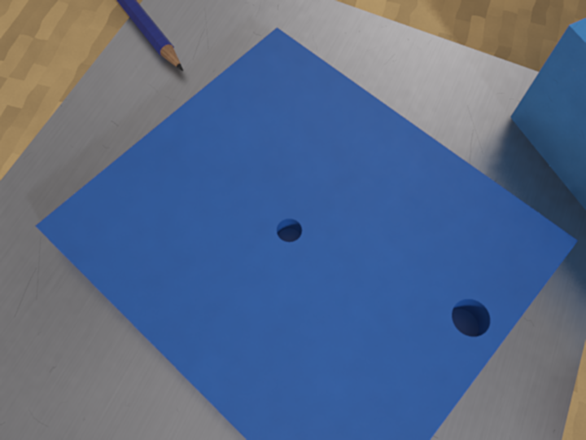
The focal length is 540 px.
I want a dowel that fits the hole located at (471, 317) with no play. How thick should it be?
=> 1.7 centimeters
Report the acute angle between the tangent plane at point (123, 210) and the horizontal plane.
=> 0°
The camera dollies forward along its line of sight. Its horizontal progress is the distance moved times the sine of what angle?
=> 25°
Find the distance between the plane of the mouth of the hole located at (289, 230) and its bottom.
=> 1.2 centimeters
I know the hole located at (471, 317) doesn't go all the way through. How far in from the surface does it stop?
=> 1.6 centimeters
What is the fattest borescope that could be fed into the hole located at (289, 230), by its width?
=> 1.2 centimeters
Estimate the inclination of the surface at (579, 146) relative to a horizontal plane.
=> 90°
